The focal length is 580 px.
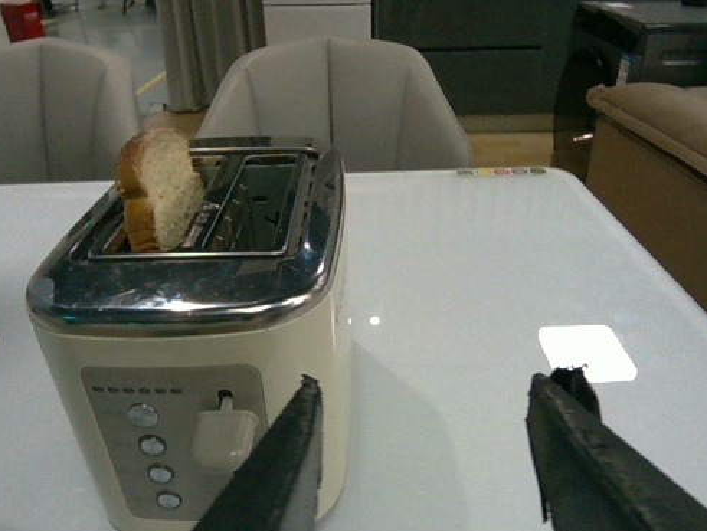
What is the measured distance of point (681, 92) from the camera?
151.4cm

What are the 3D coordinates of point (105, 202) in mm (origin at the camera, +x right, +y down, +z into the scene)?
(-152, -39, 350)

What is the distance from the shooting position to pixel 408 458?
0.42 m

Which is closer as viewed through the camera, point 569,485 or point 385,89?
point 569,485

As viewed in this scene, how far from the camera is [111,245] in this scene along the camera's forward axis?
12.11 inches

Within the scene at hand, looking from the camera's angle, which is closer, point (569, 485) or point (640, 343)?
point (569, 485)

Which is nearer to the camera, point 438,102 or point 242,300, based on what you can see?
point 242,300

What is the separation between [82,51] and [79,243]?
0.89m

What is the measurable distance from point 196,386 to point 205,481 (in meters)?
0.07

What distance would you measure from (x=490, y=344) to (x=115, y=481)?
340 mm

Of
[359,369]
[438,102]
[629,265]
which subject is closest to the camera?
[359,369]

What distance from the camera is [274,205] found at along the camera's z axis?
1.420 feet

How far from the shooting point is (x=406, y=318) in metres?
0.56

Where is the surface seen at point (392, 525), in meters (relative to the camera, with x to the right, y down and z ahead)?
(0.025, 0.169, 0.372)

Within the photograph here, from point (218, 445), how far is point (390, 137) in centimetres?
85.5

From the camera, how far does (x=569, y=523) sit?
0.08 metres

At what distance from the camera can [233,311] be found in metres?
0.26

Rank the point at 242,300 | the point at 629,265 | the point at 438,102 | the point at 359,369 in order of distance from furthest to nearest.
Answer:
the point at 438,102
the point at 629,265
the point at 359,369
the point at 242,300

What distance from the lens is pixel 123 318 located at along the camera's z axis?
9.98 inches

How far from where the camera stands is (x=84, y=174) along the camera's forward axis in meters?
1.03

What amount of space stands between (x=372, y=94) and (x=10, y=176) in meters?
0.70

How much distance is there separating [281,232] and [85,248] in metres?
0.10

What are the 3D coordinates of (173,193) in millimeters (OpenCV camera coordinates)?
(-114, -46, 362)
